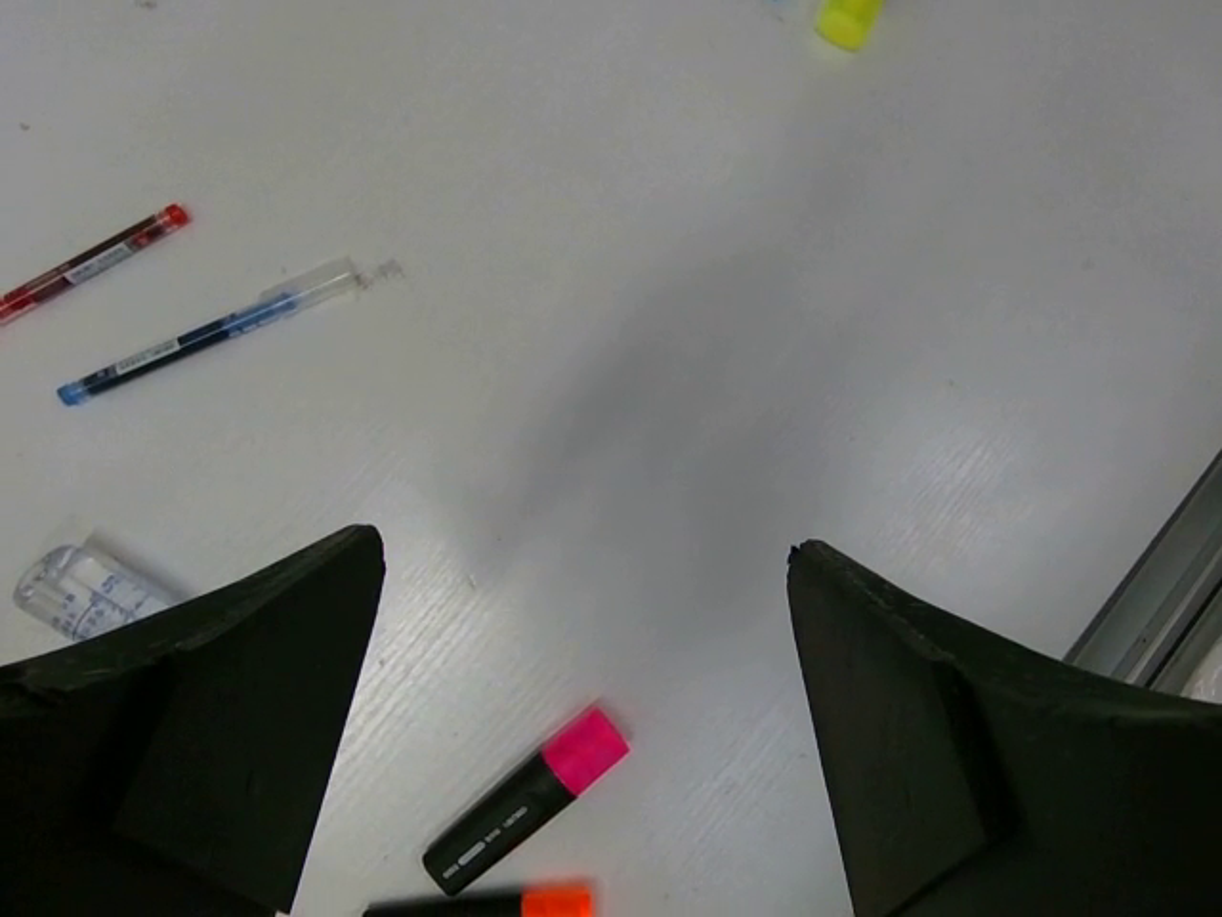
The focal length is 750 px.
Prompt: If you measured the pink highlighter with a tape, what would you get along its longest side?
Response: 108 mm

Prompt: how wide would u say the pink highlighter is
Response: 27 mm

Prompt: Can you tell how far the red pen is from the camera?
Response: 339 mm

Prompt: Let me know the depth of the pink highlighter.
Response: 339 mm

